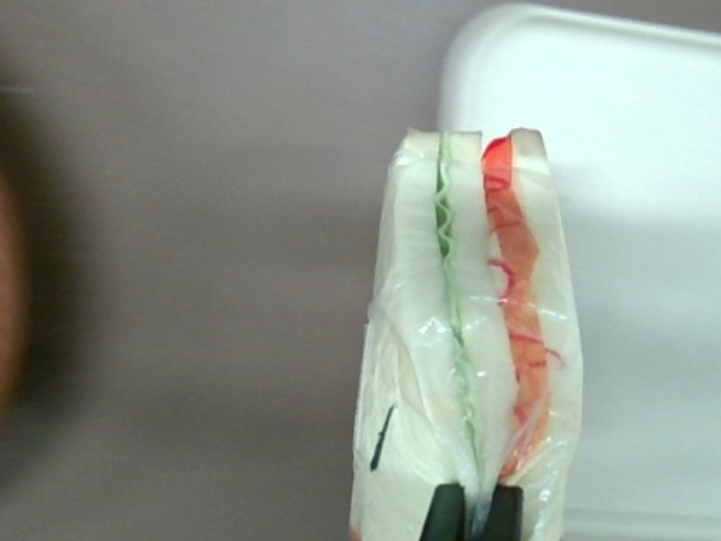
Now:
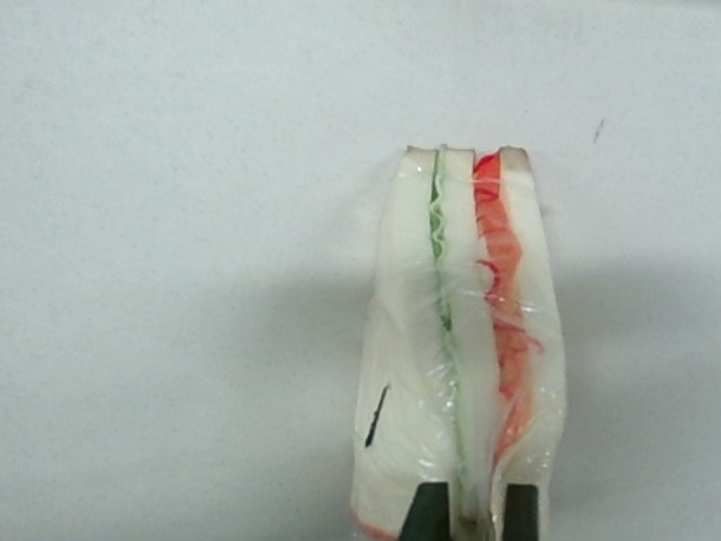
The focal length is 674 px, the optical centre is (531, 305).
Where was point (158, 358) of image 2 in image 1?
[591, 319]
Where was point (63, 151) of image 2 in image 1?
[568, 173]
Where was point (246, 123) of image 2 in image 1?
[687, 167]
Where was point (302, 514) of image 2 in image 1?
[654, 441]
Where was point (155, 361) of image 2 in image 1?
[589, 321]
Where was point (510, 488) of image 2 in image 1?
on the gripper
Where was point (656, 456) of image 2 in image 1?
out of view
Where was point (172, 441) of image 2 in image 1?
[586, 377]
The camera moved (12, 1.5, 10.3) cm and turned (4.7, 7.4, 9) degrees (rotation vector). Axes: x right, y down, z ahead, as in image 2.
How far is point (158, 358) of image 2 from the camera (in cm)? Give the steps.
Match in image 1: (591, 319)
Lens distortion: small
Corrected for the turn = (591, 319) rotated by (-4.7, -7.4, -9) degrees = (510, 371)
Disparity in x = 510 - 158 = 352 px
Pixels from centre = 510 - 531 = -21 px
Depth = (focal length * move right - pixels from centre * move ahead) / disparity = (674 * 12 - (-21) * 10.3) / 352 = (8088 - (-216.3)) / 352 = 8304.3 / 352 = 23.6 cm
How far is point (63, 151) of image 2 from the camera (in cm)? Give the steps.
Match in image 1: (568, 173)
Lens distortion: small
Corrected for the turn = (568, 173) rotated by (-4.7, -7.4, -9) degrees = (465, 232)
Disparity in x = 465 - 63 = 402 px
Pixels from centre = 465 - 531 = -66 px
Depth = (focal length * move right - pixels from centre * move ahead) / disparity = (674 * 12 - (-66) * 10.3) / 402 = (8088 - (-679.8)) / 402 = 8767.8 / 402 = 21.8 cm
